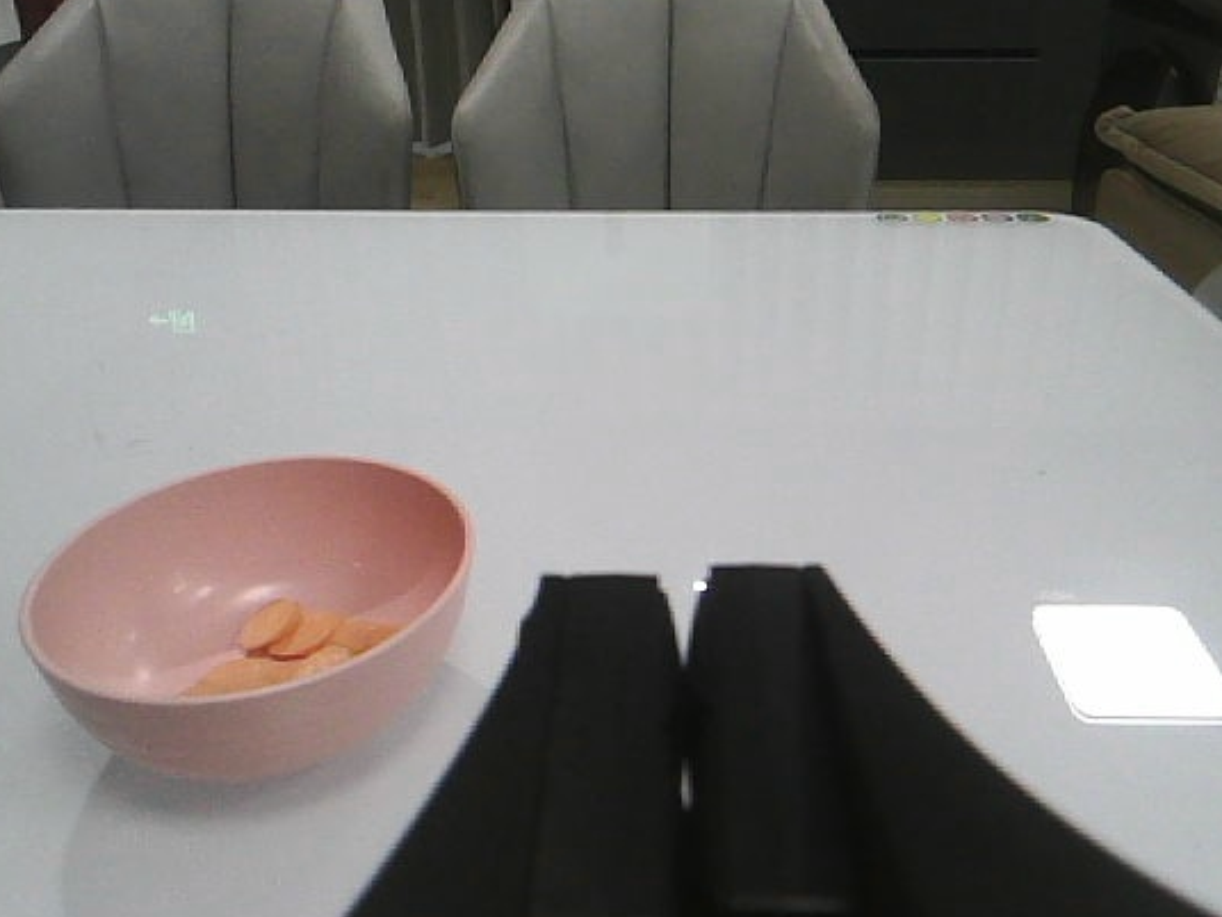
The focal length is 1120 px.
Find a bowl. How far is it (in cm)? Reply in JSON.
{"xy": [140, 607], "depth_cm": 38.4}
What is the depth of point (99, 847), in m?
0.33
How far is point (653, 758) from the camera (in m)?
0.08
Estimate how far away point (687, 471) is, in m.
0.53
